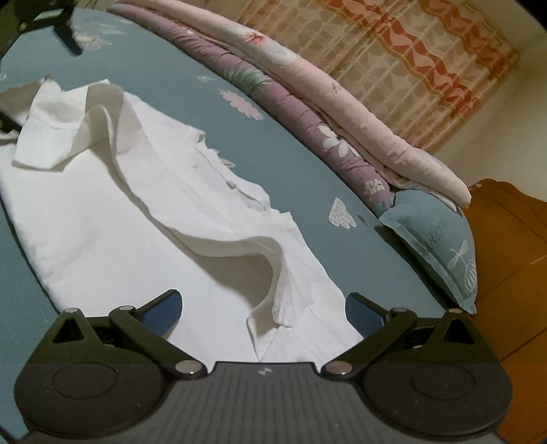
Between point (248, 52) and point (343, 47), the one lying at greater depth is point (343, 47).
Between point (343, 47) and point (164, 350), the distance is 100.6 in.
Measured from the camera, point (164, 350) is 2.5 in away.
